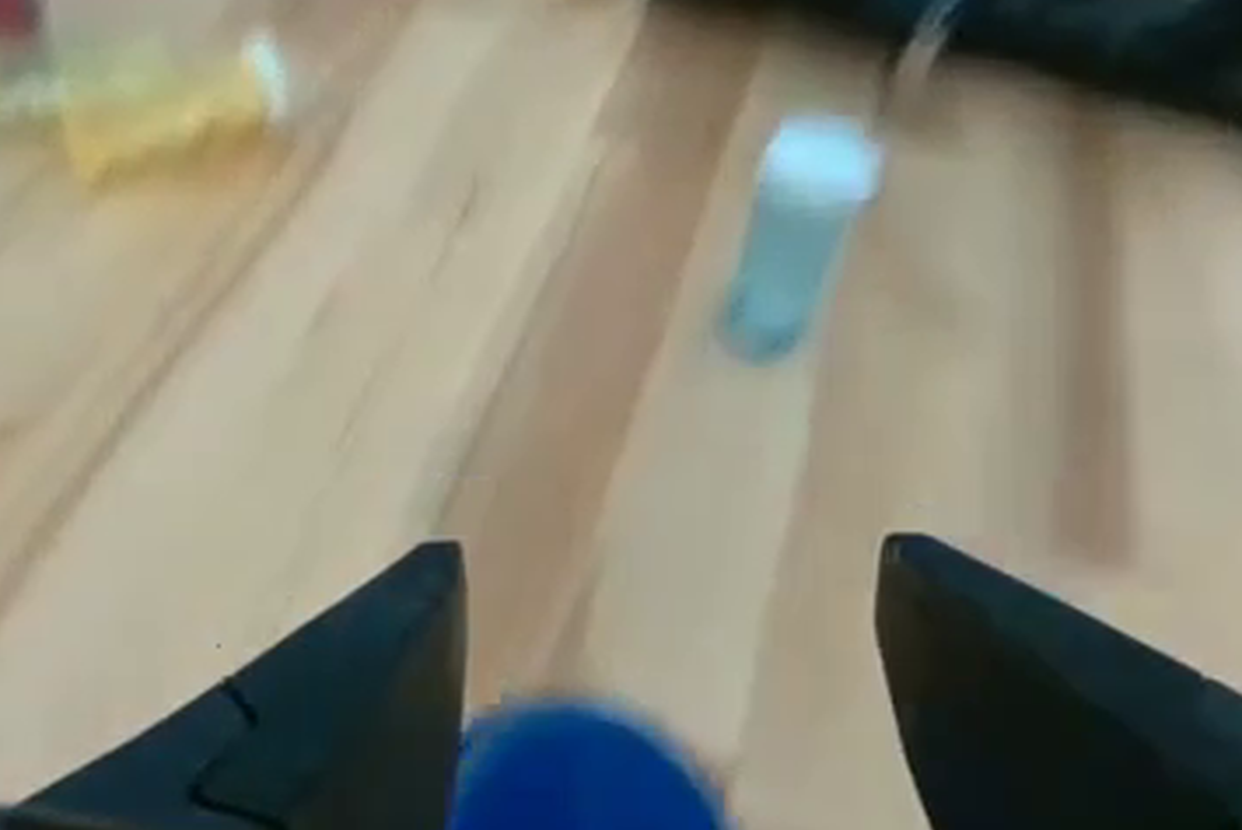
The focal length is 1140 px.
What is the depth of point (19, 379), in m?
0.28
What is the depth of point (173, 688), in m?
0.23
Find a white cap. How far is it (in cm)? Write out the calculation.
Location: (816, 169)
Edges: (768, 148), (880, 176)
Apparent size = sqrt((880 - 768)^2 + (176 - 148)^2) = 115 px
True size ≈ 2.8 cm
Depth = focal length * true size / apparent size = 1140 * 2.8 / 115 = 27.8 cm
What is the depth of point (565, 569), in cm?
26.1
